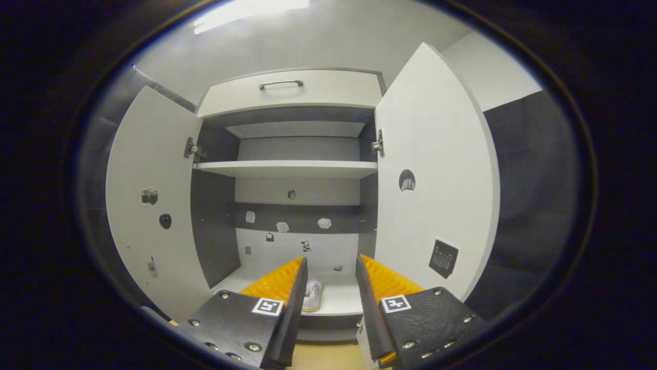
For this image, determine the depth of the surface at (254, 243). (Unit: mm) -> Looks like 569 mm.
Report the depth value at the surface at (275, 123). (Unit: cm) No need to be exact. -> That's 44 cm.
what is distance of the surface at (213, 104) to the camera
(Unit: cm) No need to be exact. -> The depth is 31 cm.
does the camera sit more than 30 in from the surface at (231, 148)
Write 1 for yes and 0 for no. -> 0
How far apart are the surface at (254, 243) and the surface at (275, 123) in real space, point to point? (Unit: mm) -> Somewhere around 500 mm.
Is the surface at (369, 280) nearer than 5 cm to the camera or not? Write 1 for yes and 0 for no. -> 0
